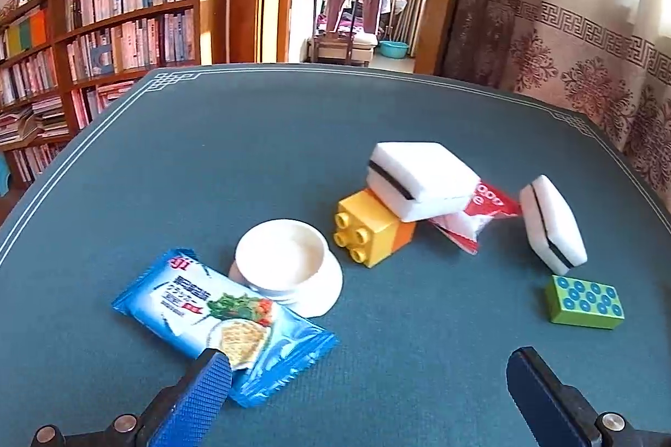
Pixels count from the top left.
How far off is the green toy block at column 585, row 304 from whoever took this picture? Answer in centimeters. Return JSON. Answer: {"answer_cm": 18.8}
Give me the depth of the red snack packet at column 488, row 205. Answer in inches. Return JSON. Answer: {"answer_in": 8.9}
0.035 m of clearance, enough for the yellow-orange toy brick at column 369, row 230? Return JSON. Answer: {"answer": false}
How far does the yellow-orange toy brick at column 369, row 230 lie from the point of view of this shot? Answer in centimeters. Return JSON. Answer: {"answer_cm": 18.6}
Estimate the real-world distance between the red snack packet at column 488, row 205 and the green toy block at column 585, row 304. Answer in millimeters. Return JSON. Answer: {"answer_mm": 97}
